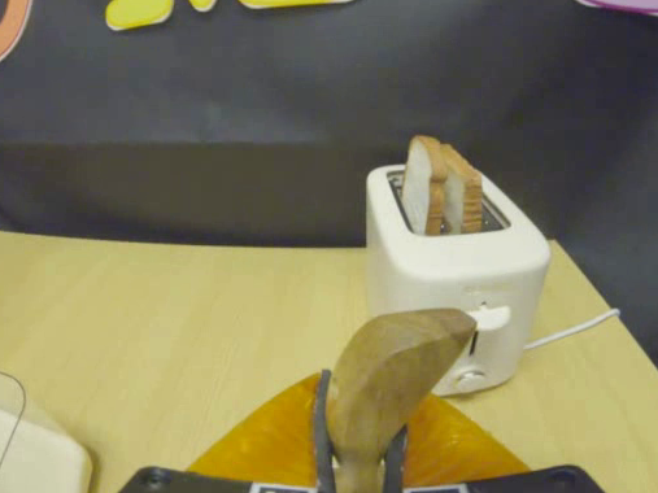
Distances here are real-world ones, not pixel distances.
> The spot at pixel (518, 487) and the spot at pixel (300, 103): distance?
I get 18.6 in.
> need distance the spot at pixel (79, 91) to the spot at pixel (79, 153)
Approximately 4.4 in.
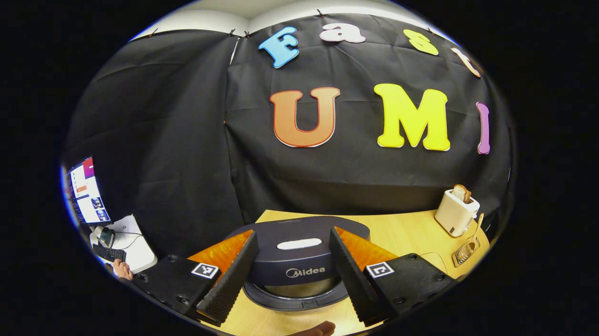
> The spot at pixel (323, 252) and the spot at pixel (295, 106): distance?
I get 24.9 in.
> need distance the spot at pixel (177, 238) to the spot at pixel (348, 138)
Approximately 40.2 in.
